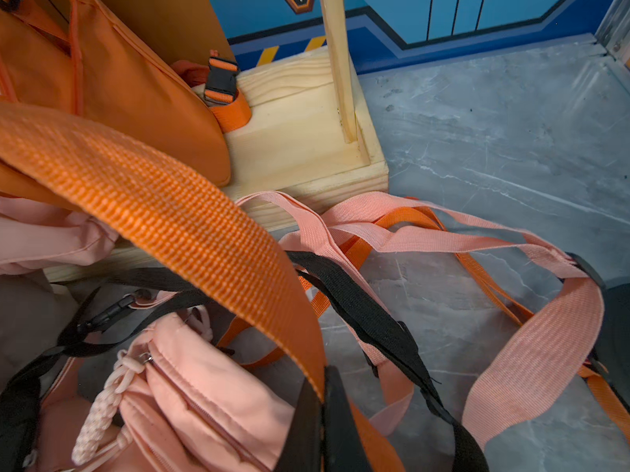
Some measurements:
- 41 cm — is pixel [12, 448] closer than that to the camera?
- Yes
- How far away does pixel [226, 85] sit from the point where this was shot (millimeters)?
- About 380 mm
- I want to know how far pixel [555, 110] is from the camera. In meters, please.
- About 0.319 m
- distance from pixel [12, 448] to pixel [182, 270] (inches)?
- About 10.1 in
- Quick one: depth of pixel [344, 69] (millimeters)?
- About 271 mm
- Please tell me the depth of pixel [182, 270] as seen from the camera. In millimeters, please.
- About 62 mm
